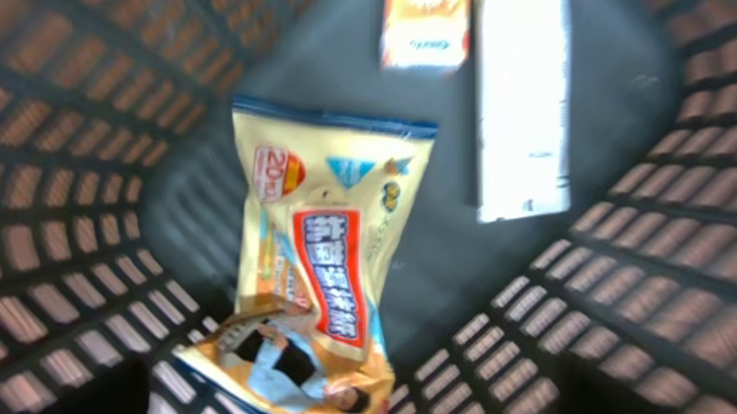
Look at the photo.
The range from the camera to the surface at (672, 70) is 32.1 centimeters.
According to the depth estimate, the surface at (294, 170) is 28.5 centimeters from the camera.
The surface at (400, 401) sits 30.3 centimeters from the camera.
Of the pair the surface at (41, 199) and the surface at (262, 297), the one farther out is the surface at (262, 297).
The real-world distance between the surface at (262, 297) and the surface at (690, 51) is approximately 32.0 centimeters.
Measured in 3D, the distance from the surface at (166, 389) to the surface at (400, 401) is 14.9 centimeters.
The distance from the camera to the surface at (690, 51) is 30.7 centimeters.
